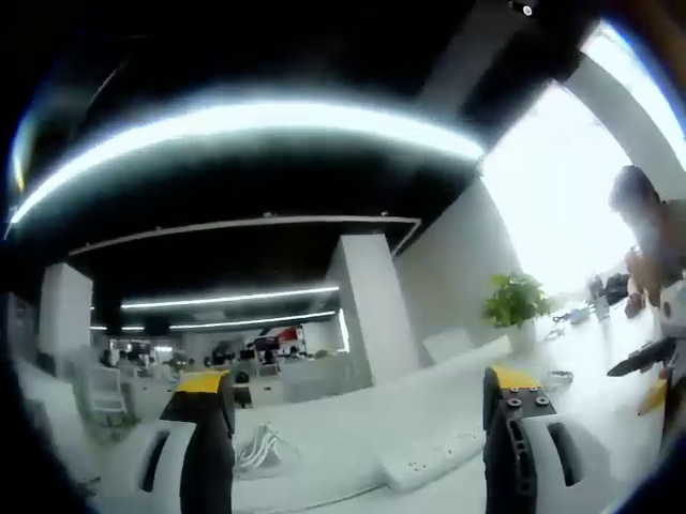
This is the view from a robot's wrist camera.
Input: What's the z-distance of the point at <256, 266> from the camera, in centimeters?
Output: 361.6 cm.
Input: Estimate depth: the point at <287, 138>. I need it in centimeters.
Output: 190.0 cm.
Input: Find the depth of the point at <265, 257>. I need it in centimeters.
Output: 347.6 cm.
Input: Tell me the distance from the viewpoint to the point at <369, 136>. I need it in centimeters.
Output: 201.2 cm.
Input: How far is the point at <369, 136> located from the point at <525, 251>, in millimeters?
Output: 1935 mm.
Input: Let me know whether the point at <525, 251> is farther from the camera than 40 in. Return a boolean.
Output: True
